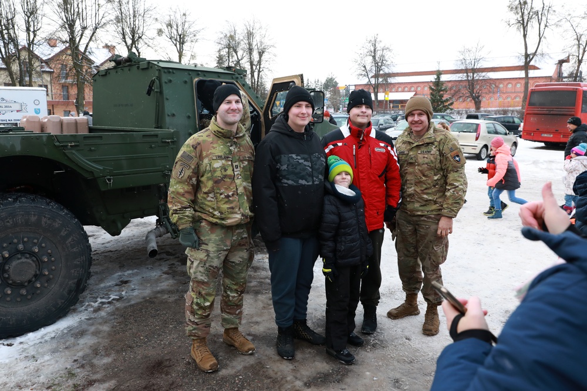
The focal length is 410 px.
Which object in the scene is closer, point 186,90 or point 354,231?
point 354,231

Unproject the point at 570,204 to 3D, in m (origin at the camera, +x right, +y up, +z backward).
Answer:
(4.37, -0.14, -6.52)

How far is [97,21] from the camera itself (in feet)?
79.7

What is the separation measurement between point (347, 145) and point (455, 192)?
3.00 ft

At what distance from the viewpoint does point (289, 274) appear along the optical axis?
2.98 metres

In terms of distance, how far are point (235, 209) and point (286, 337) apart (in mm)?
1044

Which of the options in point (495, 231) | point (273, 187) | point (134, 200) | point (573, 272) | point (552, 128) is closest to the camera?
point (573, 272)

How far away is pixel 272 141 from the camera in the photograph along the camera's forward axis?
289cm

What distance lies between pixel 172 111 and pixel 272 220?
2295 millimetres

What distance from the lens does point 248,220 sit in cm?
295

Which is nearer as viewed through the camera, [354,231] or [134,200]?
[354,231]

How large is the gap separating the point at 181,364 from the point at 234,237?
0.97 m

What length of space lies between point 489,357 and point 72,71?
2804 centimetres

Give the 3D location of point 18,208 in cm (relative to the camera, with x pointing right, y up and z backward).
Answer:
(-205, -10, -307)

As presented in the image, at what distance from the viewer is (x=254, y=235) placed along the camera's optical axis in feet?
14.2

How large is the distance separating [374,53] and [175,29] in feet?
82.9

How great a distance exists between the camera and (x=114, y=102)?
5188 millimetres

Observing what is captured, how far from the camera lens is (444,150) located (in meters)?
3.25

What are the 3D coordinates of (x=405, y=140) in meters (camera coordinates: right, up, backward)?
(0.93, 0.46, -3.45)

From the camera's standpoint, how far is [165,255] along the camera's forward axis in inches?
203

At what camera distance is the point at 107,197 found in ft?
12.2

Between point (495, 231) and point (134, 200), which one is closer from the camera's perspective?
point (134, 200)

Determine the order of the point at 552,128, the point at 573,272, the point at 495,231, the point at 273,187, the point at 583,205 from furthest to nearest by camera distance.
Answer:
1. the point at 552,128
2. the point at 495,231
3. the point at 273,187
4. the point at 583,205
5. the point at 573,272
